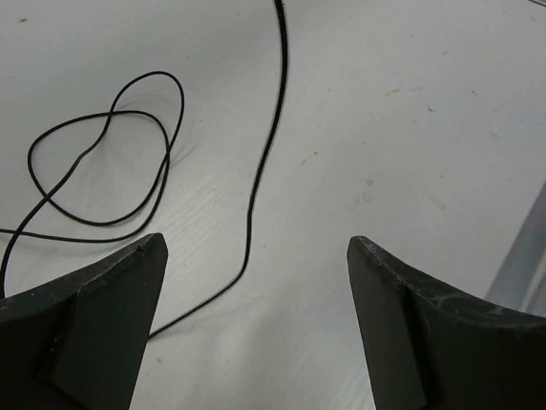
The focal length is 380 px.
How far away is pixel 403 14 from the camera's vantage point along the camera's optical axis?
1.307 ft

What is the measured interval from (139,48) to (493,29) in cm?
36.4

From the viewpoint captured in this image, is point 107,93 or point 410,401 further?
point 107,93

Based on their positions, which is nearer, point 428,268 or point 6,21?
point 428,268

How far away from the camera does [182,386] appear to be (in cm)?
21.2

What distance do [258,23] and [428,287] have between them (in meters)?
0.361

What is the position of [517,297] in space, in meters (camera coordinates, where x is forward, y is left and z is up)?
(0.251, -0.164, -0.062)

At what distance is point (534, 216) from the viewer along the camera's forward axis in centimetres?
28.0

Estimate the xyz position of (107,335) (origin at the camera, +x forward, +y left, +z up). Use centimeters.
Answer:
(9.9, 4.4, -3.5)

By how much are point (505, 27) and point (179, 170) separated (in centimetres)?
37.3

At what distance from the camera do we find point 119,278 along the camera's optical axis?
106 millimetres

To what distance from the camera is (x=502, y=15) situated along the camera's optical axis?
0.404m

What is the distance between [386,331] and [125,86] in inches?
12.23

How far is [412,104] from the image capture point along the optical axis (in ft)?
1.088

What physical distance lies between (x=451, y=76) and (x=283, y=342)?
0.289m

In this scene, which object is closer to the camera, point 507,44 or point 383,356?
point 383,356

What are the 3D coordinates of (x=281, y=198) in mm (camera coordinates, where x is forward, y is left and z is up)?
(278, -6, 5)

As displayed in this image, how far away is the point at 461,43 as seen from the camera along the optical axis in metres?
0.378

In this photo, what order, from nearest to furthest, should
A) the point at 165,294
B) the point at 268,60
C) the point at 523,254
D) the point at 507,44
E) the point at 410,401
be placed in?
the point at 410,401 → the point at 165,294 → the point at 523,254 → the point at 268,60 → the point at 507,44

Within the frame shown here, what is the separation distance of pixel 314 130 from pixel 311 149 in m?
0.021

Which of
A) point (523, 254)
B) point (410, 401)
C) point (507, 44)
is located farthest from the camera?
point (507, 44)

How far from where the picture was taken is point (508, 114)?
0.330 m

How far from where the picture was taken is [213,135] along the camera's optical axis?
30.6 centimetres
